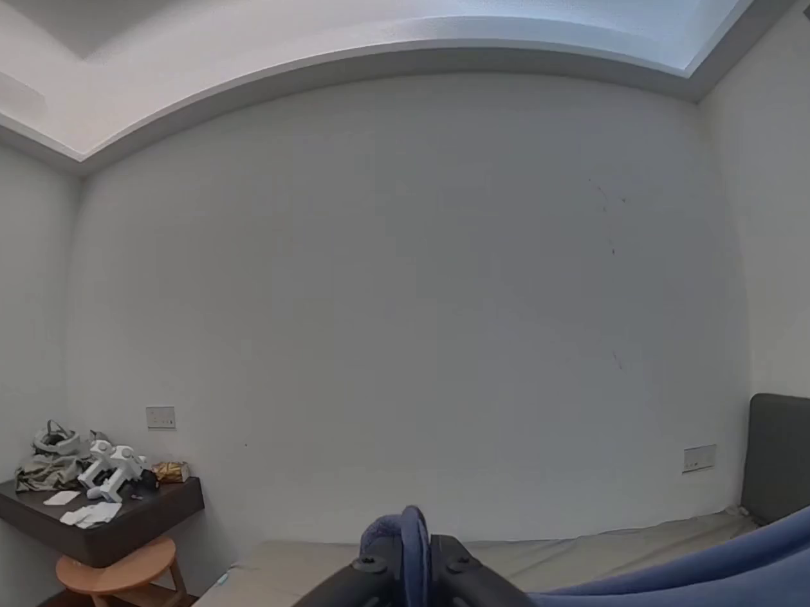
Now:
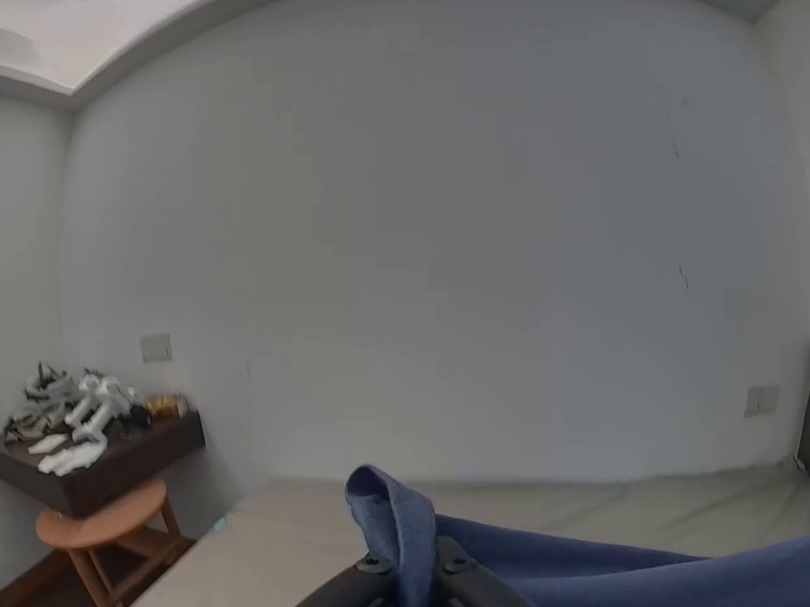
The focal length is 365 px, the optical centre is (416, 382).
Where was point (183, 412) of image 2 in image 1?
[186, 478]
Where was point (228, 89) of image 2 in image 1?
[228, 188]
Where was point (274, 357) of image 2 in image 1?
[269, 435]
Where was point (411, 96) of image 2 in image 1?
[387, 210]
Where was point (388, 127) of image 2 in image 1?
[367, 239]
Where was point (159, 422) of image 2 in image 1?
[165, 486]
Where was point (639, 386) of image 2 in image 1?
[582, 456]
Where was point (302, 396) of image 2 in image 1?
[294, 469]
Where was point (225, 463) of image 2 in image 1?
[223, 525]
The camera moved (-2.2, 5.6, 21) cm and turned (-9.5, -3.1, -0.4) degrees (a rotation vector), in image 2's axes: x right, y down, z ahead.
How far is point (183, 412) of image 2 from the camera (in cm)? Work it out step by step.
Match in image 1: (186, 478)
Lens distortion: too large to triangulate
Estimated depth ≈ 115.4 cm
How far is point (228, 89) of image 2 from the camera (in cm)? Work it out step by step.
Match in image 1: (228, 188)
Lens distortion: too large to triangulate
Estimated depth ≈ 91.7 cm
